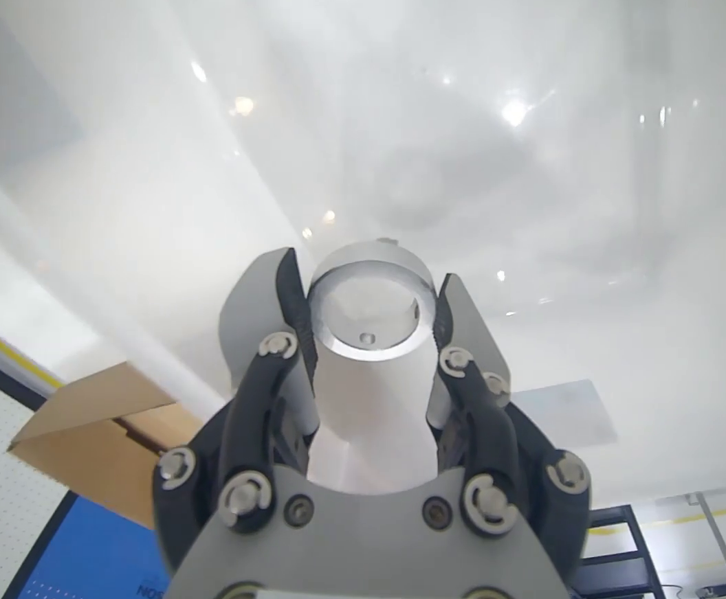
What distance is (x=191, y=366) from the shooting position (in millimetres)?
255

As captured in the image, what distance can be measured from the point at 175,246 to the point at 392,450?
240mm

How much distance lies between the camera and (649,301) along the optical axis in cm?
18.2

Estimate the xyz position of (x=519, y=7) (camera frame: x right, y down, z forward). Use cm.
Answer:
(5.5, -10.2, 10.6)

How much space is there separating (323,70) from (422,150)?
5.2 centimetres

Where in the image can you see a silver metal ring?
(369, 314)

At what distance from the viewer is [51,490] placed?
1.13 meters

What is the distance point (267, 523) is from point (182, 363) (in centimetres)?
23.0

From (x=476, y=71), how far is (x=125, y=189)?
17.6 cm

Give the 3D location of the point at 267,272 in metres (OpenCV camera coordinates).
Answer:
(-0.034, -0.010, 0.115)

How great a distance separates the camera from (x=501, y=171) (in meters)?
0.14

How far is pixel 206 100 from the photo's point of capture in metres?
0.13

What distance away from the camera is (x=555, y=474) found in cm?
7.2

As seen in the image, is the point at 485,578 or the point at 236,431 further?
the point at 236,431

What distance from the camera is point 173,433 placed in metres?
0.34

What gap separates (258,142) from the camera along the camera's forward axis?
0.467ft

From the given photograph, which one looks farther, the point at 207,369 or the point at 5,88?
the point at 207,369

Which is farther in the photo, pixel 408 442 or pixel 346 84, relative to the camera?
pixel 408 442
